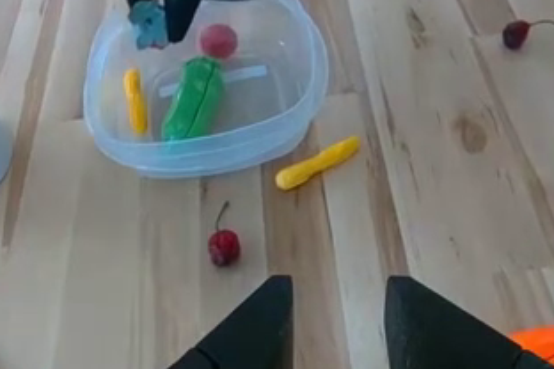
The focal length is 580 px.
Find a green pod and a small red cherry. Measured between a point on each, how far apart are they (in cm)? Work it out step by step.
Green pod: pixel (192, 112), depth ~ 43.0 cm
Small red cherry: pixel (224, 245), depth ~ 36.6 cm
Offset across the image ~ 10.0 cm
Depth offset = 43.0 - 36.6 = 6.4 cm
Distance = sqrt(offset across the image**2 + depth offset**2) = sqrt(10.0**2 + 6.4**2) = 11.9 cm
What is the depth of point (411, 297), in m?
0.096
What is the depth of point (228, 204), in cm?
40.1
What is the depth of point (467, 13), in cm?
48.3
